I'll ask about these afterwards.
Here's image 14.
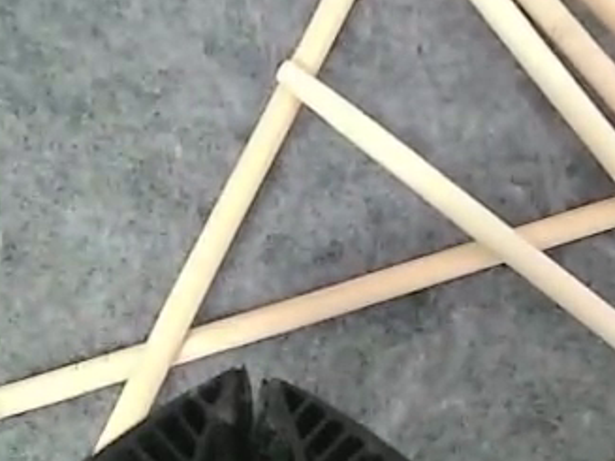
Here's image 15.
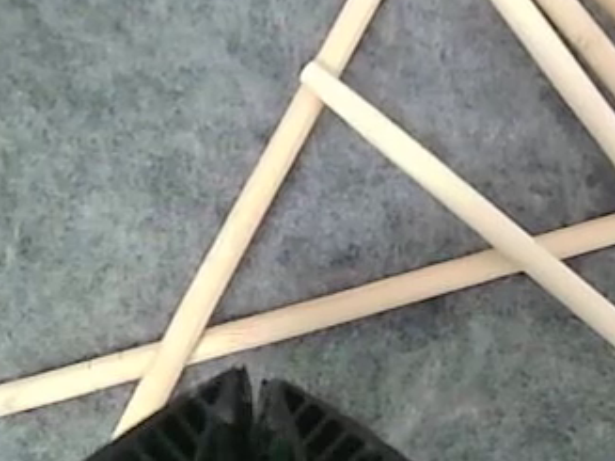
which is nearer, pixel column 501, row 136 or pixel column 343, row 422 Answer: Pixel column 343, row 422 is closer to the camera.
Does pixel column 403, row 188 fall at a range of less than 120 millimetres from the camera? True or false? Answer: False.
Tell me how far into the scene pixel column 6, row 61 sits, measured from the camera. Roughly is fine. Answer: 164 millimetres or so.
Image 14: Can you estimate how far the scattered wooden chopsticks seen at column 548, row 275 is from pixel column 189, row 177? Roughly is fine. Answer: Estimated: 70 millimetres.
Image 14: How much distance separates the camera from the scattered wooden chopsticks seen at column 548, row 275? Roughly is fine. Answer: Depth: 160 millimetres.
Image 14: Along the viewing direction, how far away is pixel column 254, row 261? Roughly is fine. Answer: Estimated at 163 millimetres.
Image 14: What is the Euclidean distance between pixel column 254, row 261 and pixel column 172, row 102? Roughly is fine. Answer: roughly 35 millimetres
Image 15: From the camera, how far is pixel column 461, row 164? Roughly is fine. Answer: Looks like 168 millimetres.
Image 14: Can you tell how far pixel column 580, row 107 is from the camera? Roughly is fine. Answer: Around 167 millimetres.
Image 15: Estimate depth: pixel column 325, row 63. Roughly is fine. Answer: 167 millimetres or so.
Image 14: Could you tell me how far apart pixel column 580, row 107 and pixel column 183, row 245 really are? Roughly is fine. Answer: The distance is about 81 millimetres.
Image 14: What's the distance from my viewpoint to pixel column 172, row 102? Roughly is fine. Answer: It's 167 millimetres away.
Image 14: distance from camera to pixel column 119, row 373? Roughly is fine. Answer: About 156 millimetres.
